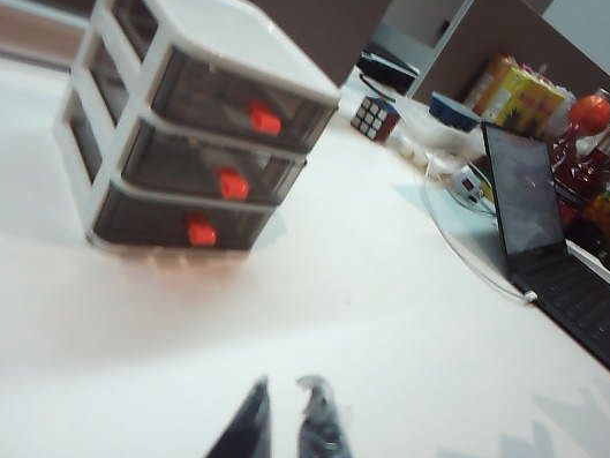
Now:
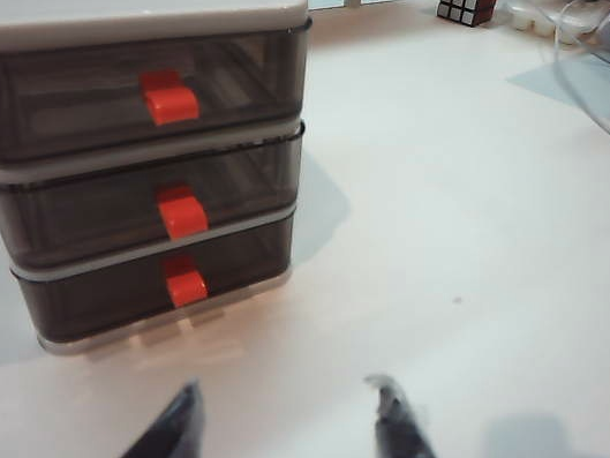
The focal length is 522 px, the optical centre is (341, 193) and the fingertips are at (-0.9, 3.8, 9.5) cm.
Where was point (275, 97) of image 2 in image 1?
[297, 138]
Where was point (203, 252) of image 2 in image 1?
[213, 216]
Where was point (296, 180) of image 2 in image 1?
[286, 192]
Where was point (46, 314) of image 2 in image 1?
[107, 219]
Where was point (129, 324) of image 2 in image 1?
[154, 247]
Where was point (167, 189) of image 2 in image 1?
[224, 167]
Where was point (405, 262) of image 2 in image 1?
[319, 271]
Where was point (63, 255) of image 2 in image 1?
[152, 183]
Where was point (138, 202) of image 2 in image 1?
[198, 168]
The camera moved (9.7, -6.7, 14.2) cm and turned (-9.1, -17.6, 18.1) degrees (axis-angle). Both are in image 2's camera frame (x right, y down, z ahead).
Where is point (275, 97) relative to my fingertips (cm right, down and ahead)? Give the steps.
Same point in image 1: (297, 138)
Lens distortion: small
Corrected for the turn = (297, 138) rotated by (9.1, 17.6, -18.1) degrees = (429, 43)
Shift in x = 429 - 275 = 154 px
Pixels from centre = 429 - 341 = 88 px
Depth = (focal length * move right - pixels from centre * move ahead) / shift = (522 * 9.7 - 88 * 14.2) / 154 = (5063.4 - 1249.6) / 154 = 3813.8 / 154 = 24.8 cm
Right of the camera = (x - centre x) * depth / focal length = (275 - 341) * 24.8 / 522 = -3.1 cm
Down from the camera = (y - centre y) * depth / focal length = (97 - 193) * 24.8 / 522 = -4.6 cm
From the fingertips = (right, down, depth) - fingertips = (-3.1, -4.6, 24.8) - (-0.9, 3.8, 9.5) = (-2.2, -8.4, 15.3) cm
Between the fingers? no
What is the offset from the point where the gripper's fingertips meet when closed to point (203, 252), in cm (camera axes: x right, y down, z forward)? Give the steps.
Same point in image 1: (213, 216)
Lens distortion: small
Corrected for the turn = (213, 216) rotated by (9.1, 17.6, -18.1) degrees = (374, 147)
Shift in x = 374 - 203 = 171 px
Pixels from centre = 374 - 341 = 33 px
Depth = (focal length * move right - pixels from centre * move ahead) / shift = (522 * 9.7 - 33 * 14.2) / 171 = (5063.4 - 468.6) / 171 = 4594.8 / 171 = 26.9 cm
Right of the camera = (x - centre x) * depth / focal length = (203 - 341) * 26.9 / 522 = -7.1 cm
Down from the camera = (y - centre y) * depth / focal length = (252 - 193) * 26.9 / 522 = 3.0 cm
From the fingertips = (right, down, depth) - fingertips = (-7.1, 3.0, 26.9) - (-0.9, 3.8, 9.5) = (-6.2, -0.8, 17.4) cm
Between the fingers? no
